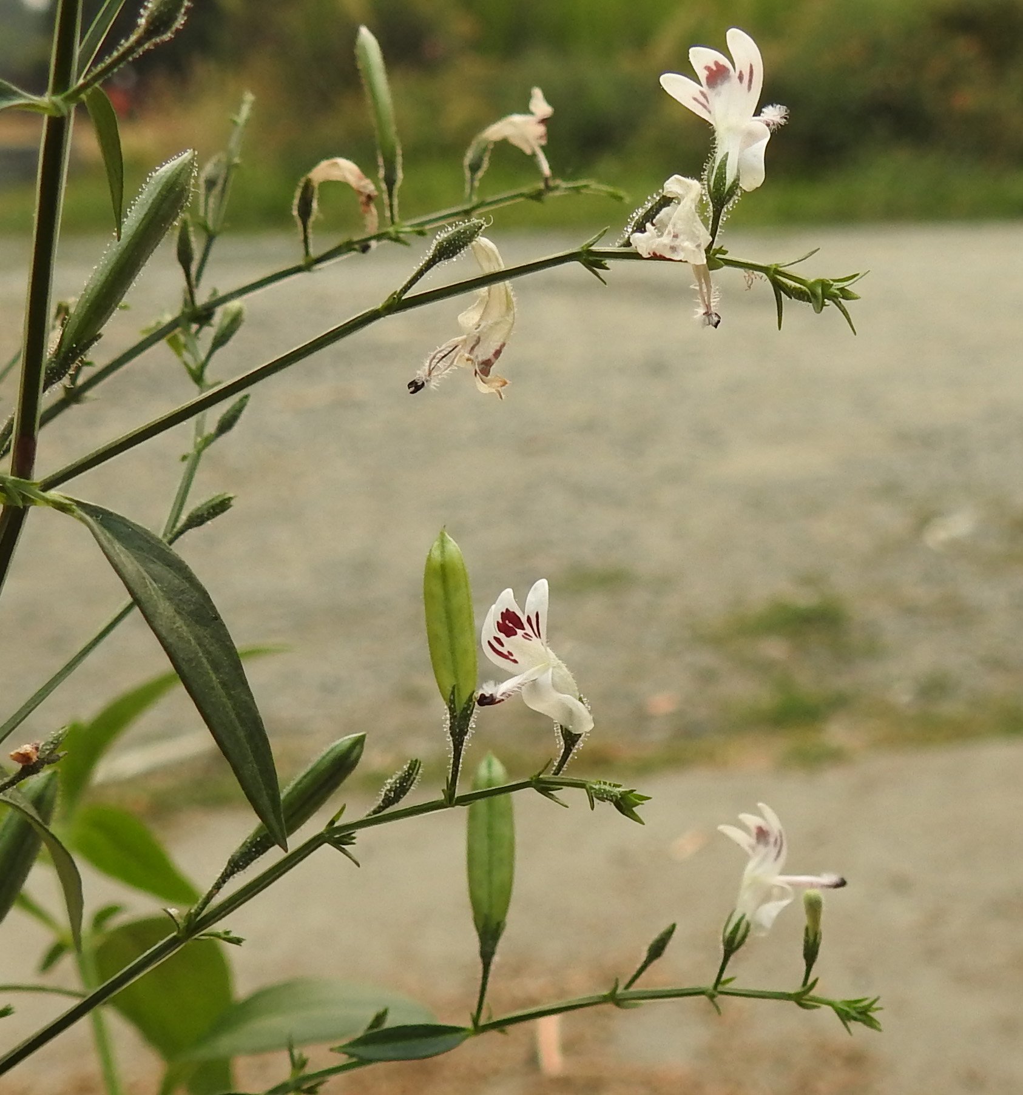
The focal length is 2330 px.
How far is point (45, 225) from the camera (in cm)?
16.3
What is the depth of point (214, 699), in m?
0.162
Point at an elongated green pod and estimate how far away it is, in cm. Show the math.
Pixel: (127, 256)
Endpoints: (57, 366), (193, 151)
Size in pixels = sqrt((193 - 57)**2 + (366 - 151)**2) = 254 px
True size ~ 1.9 cm
Distance = focal length * true size / size in pixels = 2330 * 1.9 / 254 = 17.4 cm
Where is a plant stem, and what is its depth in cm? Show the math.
Pixel: (313, 263)
Endpoints: (42, 421), (611, 188)
Size in pixels = sqrt((611 - 42)**2 + (421 - 188)**2) = 615 px
True size ~ 5.4 cm
Distance = focal length * true size / size in pixels = 2330 * 5.4 / 615 = 20.5 cm
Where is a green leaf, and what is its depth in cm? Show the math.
Pixel: (194, 653)
Endpoints: (85, 502), (286, 840)
Size in pixels = sqrt((286 - 85)**2 + (840 - 502)**2) = 393 px
True size ~ 2.8 cm
Distance = focal length * true size / size in pixels = 2330 * 2.8 / 393 = 16.6 cm
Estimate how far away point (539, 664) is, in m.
0.178
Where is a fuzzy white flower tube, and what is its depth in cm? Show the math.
Pixel: (530, 661)
Endpoints: (499, 597), (579, 736)
Size in pixels = sqrt((579 - 499)**2 + (736 - 597)**2) = 160 px
True size ~ 1.2 cm
Distance = focal length * true size / size in pixels = 2330 * 1.2 / 160 = 17.5 cm
